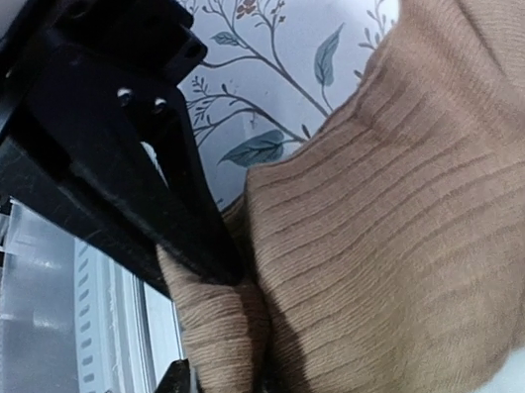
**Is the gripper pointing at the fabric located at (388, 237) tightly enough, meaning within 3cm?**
nope

